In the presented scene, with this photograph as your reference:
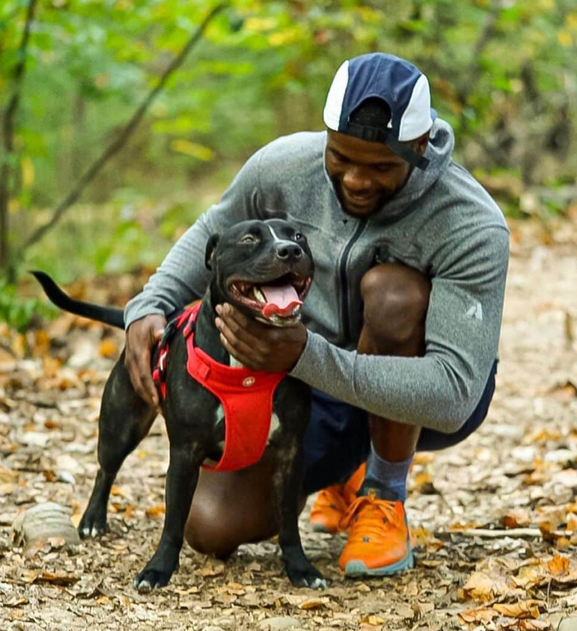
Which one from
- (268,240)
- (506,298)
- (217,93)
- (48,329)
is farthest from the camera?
(217,93)

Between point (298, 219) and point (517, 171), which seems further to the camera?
point (517, 171)

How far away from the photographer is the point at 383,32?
8209 mm

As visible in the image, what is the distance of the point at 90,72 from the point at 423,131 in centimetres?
393

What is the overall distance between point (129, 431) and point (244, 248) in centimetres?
98

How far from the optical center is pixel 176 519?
3.33m

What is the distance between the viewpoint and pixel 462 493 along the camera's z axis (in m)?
4.45

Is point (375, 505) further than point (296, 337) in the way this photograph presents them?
Yes

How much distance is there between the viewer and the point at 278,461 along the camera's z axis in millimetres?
3429

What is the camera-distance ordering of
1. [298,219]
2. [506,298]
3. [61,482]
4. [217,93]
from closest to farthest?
[298,219] → [61,482] → [506,298] → [217,93]

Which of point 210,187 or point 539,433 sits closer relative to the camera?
point 539,433

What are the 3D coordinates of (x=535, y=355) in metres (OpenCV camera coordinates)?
(1.45, 0.24, 6.19)

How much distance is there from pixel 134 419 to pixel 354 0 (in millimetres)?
4320

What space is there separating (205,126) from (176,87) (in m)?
0.74

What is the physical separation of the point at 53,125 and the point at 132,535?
208 inches

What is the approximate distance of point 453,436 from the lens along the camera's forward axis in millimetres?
3731

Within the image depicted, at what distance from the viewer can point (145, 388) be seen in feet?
11.4

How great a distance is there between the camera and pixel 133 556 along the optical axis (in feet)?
11.8

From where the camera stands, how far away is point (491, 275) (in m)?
3.32

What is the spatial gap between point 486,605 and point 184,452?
1.02m

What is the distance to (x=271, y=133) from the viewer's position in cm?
1262

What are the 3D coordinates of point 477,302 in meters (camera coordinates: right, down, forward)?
(0.59, -0.04, 3.30)

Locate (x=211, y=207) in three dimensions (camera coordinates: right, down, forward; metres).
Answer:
(-0.28, -0.40, 3.88)
